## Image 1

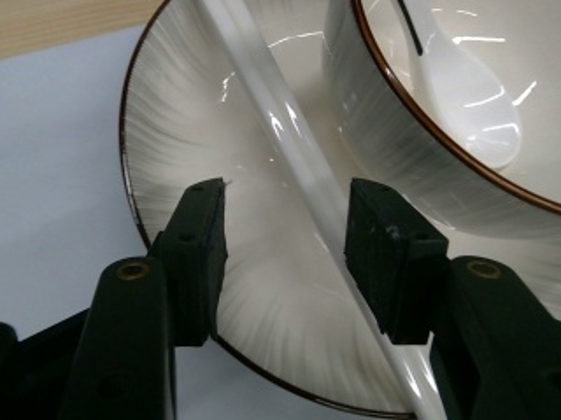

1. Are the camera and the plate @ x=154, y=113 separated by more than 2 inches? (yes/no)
Yes
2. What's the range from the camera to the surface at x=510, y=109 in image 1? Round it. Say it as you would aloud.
Six inches
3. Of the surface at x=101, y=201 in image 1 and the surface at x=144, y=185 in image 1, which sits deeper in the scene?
The surface at x=101, y=201 in image 1
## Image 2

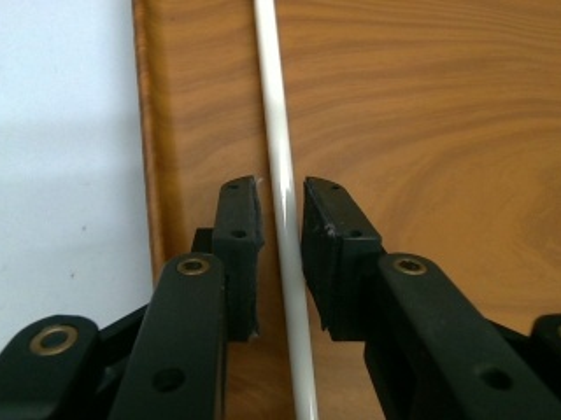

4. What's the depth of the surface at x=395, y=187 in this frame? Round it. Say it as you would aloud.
Five inches
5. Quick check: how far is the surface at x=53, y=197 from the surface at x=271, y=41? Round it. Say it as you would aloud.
Three inches
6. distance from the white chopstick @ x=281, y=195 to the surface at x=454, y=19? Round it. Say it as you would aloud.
Five inches
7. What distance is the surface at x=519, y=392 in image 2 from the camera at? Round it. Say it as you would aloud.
Two inches
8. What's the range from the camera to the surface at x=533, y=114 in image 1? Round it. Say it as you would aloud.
Six inches
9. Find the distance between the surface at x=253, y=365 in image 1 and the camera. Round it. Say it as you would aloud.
Four inches
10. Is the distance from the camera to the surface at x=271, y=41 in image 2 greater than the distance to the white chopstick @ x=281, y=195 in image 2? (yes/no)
Yes
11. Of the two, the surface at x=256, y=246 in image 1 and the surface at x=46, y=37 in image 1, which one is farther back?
The surface at x=46, y=37 in image 1
